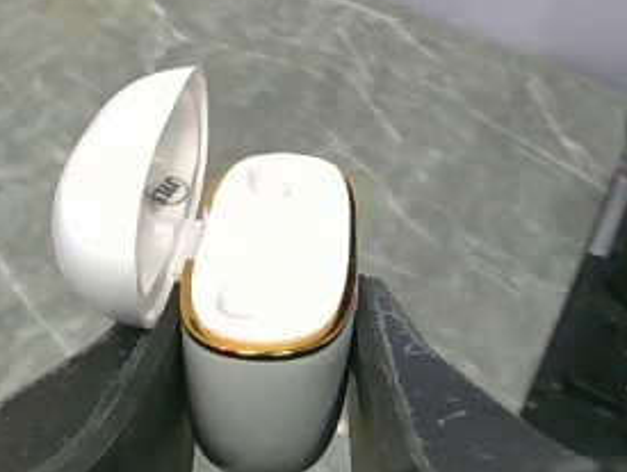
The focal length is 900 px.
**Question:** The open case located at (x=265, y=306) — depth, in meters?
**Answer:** 0.112 m

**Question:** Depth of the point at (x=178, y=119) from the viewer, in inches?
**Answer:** 5.0 in

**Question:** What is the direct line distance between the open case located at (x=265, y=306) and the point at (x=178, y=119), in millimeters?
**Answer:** 33 mm

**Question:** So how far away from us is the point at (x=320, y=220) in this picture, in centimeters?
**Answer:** 12.6 cm

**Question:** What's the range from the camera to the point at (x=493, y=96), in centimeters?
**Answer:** 66.6 cm

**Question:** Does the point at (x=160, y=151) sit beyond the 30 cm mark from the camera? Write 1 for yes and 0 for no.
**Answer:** 0

